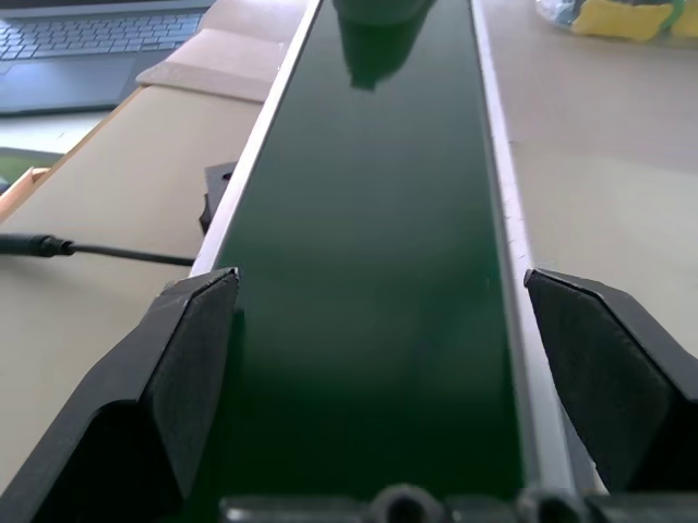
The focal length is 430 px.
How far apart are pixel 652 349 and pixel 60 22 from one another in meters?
0.879

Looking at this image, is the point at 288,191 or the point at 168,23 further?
the point at 168,23

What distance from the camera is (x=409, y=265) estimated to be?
115 millimetres

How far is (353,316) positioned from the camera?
0.348 ft

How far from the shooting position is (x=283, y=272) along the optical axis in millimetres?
114

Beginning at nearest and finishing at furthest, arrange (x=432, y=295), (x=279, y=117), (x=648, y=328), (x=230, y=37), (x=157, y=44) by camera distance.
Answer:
1. (x=648, y=328)
2. (x=432, y=295)
3. (x=279, y=117)
4. (x=230, y=37)
5. (x=157, y=44)

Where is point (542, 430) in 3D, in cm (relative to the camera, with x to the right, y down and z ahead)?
(4.1, 3.6, 9.1)

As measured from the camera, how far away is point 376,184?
134 millimetres

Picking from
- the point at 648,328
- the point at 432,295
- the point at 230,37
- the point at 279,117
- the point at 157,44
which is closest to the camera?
the point at 648,328

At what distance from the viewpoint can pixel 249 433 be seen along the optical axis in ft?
0.291

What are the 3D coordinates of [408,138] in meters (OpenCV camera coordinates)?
(0.020, -0.043, 0.148)

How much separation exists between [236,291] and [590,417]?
0.249ft

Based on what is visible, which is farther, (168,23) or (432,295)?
(168,23)

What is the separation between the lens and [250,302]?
10.9 centimetres

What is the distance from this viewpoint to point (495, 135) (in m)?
0.151

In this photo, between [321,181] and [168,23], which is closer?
[321,181]

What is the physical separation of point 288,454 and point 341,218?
0.217 feet

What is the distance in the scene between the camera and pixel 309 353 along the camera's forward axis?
0.100 metres

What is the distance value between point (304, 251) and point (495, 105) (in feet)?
0.323

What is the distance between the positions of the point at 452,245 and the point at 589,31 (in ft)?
1.186

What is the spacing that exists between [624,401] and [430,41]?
0.572 ft

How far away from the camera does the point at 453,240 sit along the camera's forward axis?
4.73 inches

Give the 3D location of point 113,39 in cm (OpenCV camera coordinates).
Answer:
(-34.4, -32.7, 62.2)
